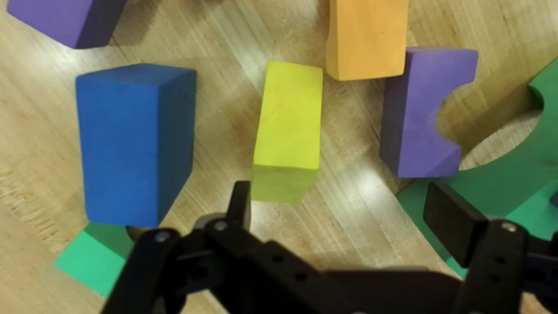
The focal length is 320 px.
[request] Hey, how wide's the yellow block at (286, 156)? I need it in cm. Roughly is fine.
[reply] 4 centimeters.
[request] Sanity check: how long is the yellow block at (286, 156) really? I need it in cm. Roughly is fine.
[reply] 10 centimeters.
